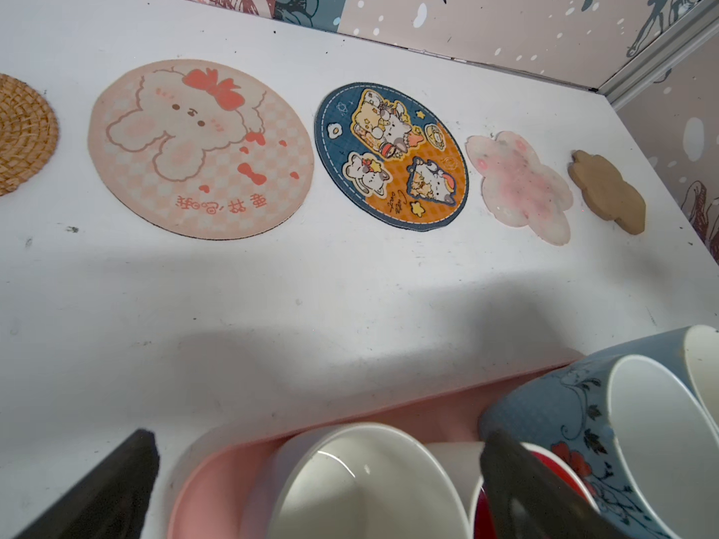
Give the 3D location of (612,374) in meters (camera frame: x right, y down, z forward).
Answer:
(0.128, 0.050, 0.195)

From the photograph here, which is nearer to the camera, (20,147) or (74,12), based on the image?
(20,147)

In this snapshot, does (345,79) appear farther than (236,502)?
Yes

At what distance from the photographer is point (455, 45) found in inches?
20.47

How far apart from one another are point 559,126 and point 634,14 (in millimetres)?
224

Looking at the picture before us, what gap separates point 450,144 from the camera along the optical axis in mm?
405

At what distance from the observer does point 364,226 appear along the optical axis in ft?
1.000

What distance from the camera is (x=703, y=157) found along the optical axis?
0.610m

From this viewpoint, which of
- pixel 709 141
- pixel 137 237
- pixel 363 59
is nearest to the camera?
pixel 137 237

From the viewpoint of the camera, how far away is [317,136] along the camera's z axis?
320 mm

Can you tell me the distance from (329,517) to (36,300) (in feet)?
0.681

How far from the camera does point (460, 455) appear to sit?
18.9 cm

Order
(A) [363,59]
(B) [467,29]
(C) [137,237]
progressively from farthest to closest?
(B) [467,29] > (A) [363,59] > (C) [137,237]

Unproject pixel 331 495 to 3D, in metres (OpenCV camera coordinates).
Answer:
(-0.018, 0.124, 0.206)

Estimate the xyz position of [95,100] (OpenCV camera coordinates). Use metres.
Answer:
(-0.210, -0.126, 0.238)

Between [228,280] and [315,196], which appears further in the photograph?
[315,196]

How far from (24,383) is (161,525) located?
0.101 m

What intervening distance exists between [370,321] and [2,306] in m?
0.232

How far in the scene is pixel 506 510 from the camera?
3.64 inches

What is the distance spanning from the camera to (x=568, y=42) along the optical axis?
58.4 cm

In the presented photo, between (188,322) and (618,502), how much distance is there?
0.242 metres

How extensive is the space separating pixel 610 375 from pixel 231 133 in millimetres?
301

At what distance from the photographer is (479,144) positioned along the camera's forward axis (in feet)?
1.408
